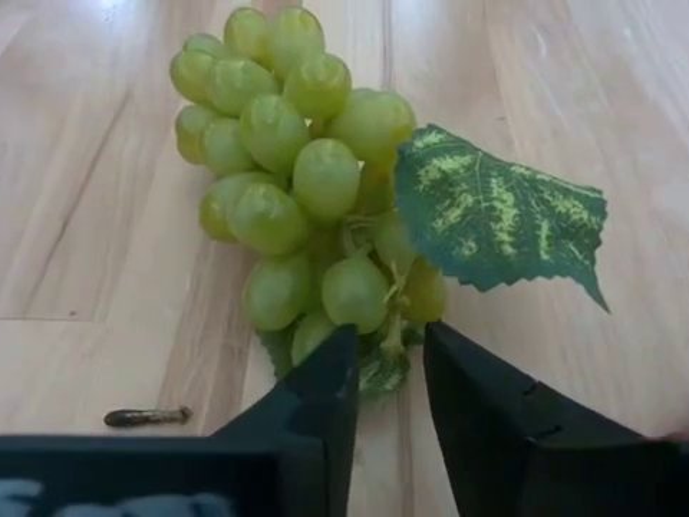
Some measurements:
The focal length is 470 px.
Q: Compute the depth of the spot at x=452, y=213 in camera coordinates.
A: Estimated at 9.2 cm.
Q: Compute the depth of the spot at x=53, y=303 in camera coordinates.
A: Estimated at 14.8 cm.
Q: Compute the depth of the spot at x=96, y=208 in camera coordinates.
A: Estimated at 16.9 cm.
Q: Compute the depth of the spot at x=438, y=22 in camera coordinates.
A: Estimated at 23.4 cm.
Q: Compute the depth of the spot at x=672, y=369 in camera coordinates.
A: Estimated at 13.4 cm.
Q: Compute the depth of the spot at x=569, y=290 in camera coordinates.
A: Estimated at 14.8 cm.
